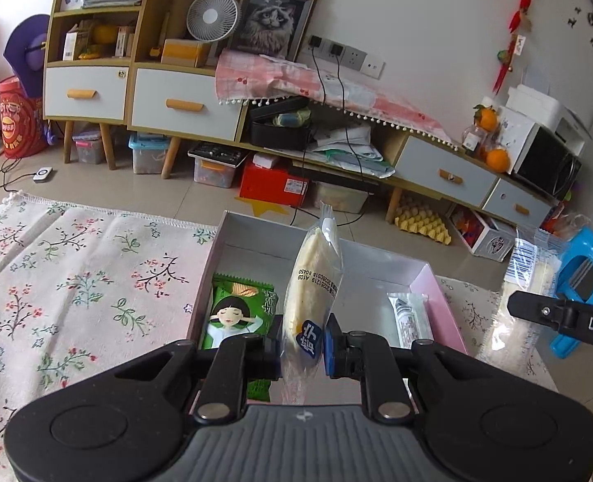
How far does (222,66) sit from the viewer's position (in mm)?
801

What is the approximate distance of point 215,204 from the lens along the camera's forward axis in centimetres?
98.3

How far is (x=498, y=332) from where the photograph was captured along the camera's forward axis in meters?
0.184

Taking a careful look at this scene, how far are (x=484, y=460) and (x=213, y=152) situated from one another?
1040 mm

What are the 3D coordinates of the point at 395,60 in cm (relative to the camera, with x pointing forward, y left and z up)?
(103.6, -39.6, 73.2)

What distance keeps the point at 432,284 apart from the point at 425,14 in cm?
118.2

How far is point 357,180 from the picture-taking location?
105.8cm

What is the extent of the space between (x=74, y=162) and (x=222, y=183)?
62.7 cm

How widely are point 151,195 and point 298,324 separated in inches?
37.26

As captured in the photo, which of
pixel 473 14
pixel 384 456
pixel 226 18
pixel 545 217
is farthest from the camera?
pixel 545 217

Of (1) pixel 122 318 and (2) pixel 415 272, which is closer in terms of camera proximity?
(1) pixel 122 318

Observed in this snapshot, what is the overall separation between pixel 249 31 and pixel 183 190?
0.636 metres

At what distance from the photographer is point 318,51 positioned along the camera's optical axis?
982mm

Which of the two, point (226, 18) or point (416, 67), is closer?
point (226, 18)

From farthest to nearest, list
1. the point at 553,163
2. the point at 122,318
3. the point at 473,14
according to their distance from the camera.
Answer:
the point at 553,163, the point at 473,14, the point at 122,318

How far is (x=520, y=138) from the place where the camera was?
3.138 ft

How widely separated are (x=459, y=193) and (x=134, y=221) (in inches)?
45.72

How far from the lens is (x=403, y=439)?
0.049m

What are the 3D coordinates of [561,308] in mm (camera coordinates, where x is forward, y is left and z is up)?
(124, -153, -38)

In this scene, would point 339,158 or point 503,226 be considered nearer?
point 339,158

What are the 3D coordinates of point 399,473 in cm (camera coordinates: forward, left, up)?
(4.0, -1.8, -4.1)

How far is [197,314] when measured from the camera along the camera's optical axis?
20.7 centimetres

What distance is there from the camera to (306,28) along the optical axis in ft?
3.090
